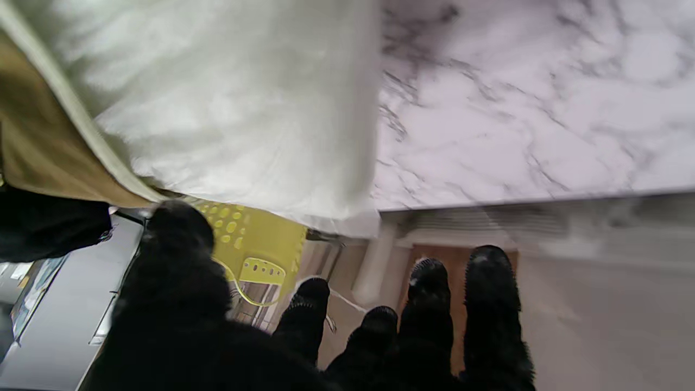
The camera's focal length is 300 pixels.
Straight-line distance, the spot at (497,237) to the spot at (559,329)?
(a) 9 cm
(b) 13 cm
b
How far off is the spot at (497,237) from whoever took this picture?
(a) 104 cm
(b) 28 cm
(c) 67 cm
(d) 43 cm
d
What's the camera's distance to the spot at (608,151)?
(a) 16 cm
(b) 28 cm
b
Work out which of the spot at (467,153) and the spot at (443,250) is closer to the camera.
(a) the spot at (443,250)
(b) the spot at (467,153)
b
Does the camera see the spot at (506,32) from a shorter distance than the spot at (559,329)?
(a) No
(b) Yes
b
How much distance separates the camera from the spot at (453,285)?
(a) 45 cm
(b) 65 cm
a
